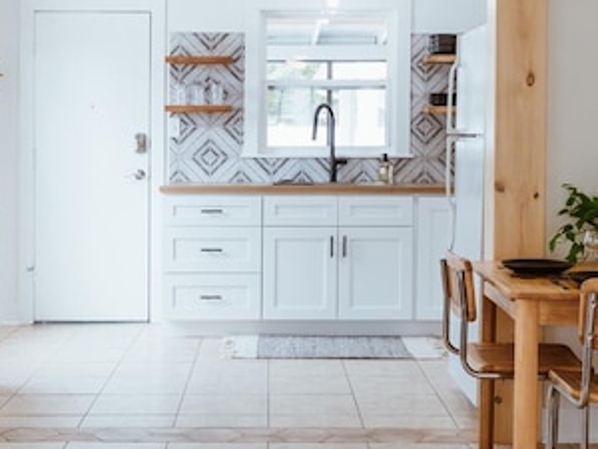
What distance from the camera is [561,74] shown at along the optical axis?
13.6ft

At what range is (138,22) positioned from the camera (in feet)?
21.6

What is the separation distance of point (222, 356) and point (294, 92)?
186cm

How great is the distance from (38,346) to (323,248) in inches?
68.8

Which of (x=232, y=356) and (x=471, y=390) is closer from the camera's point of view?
(x=471, y=390)

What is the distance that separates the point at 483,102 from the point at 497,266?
77 cm

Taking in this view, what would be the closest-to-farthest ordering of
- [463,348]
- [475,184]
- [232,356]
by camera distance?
[463,348], [475,184], [232,356]

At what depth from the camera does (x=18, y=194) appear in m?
6.63

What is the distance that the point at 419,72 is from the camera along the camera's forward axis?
6.71 m

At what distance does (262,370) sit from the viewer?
18.2 ft

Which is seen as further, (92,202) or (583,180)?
(92,202)

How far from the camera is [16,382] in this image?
515 cm

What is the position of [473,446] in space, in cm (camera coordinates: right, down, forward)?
(67, 86, 423)

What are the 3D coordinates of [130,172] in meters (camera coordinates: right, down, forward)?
(-1.06, -0.33, 6.68)

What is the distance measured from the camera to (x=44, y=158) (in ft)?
21.8

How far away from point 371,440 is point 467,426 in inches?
18.4

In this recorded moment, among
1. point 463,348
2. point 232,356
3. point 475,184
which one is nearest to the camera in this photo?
point 463,348

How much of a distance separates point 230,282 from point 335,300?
640 millimetres

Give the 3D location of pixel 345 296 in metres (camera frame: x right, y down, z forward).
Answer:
(0.28, 0.43, 6.41)

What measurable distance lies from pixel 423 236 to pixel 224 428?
2.37 metres

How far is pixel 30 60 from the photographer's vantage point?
21.6 ft

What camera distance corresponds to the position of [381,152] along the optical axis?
22.2 ft

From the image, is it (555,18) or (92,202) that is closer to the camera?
(555,18)
